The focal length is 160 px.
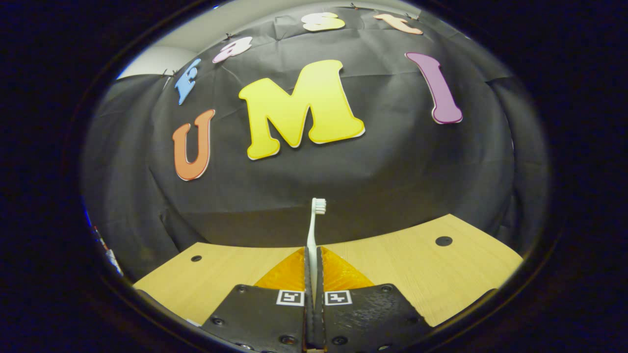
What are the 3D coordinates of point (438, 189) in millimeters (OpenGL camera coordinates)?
(373, 10, -371)

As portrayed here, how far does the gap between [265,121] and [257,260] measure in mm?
452

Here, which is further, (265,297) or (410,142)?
(410,142)

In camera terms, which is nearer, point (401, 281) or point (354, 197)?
point (401, 281)

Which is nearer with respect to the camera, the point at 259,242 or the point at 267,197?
the point at 267,197

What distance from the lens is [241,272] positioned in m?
0.36

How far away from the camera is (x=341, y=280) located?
3.32 inches

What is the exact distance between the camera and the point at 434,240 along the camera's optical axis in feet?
1.03

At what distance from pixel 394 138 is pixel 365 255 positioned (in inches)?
13.30

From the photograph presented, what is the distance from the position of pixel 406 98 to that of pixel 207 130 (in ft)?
2.11

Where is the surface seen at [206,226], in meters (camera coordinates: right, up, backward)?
(-0.406, -0.150, -0.515)

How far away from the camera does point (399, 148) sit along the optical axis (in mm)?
351

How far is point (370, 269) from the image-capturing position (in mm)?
301

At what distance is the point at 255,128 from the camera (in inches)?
15.72

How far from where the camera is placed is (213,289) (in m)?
0.28

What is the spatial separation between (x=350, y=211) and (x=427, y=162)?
10.53 inches

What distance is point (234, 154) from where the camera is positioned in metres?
0.42

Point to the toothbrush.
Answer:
(311, 237)
